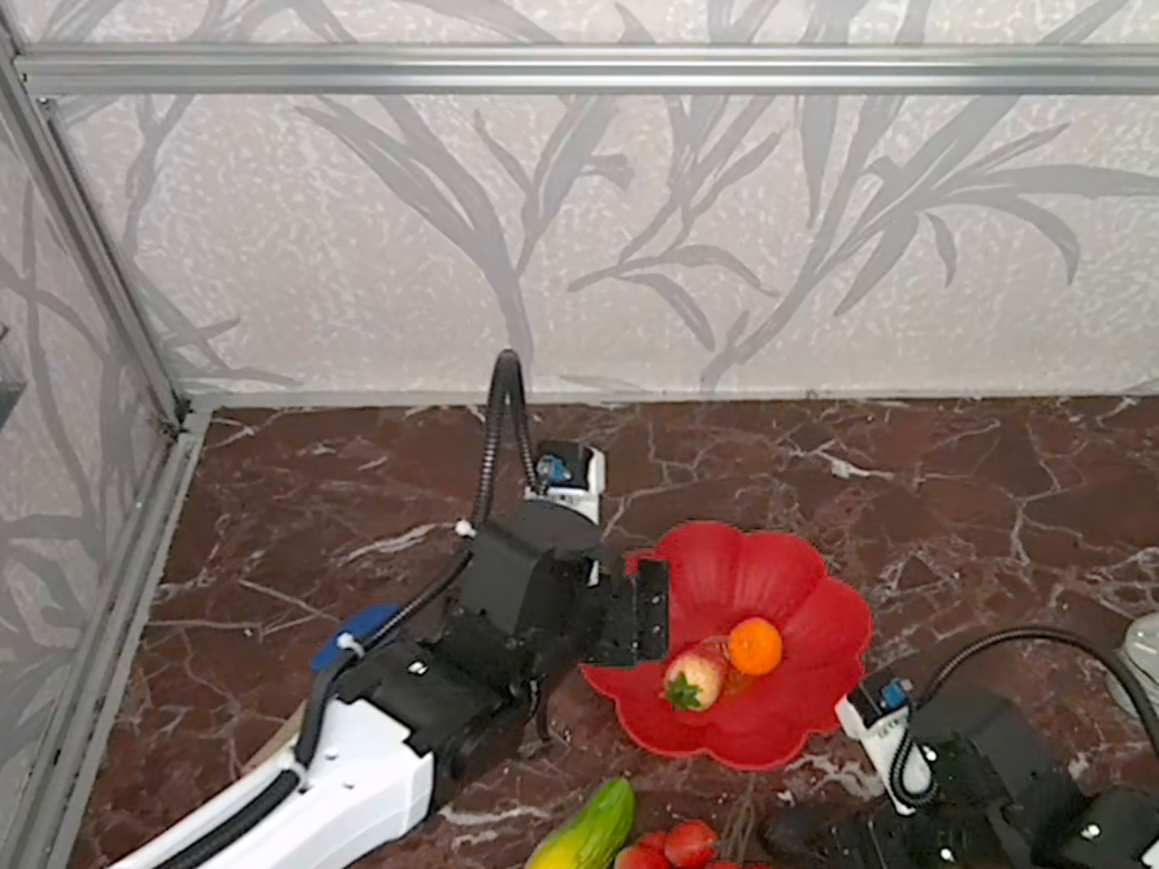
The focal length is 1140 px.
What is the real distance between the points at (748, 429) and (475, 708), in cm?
68.8
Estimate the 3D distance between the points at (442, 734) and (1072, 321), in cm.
90.7
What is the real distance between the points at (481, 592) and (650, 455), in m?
0.596
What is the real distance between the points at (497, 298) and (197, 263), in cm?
29.7
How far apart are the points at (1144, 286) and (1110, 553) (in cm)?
28.8
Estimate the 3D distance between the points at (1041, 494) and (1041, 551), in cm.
7.8
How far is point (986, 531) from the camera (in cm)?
113.3
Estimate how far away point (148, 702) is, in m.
1.009
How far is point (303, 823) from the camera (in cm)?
50.8
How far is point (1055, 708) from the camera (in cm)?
100.5
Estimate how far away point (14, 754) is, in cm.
100.2
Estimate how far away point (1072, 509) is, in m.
1.152
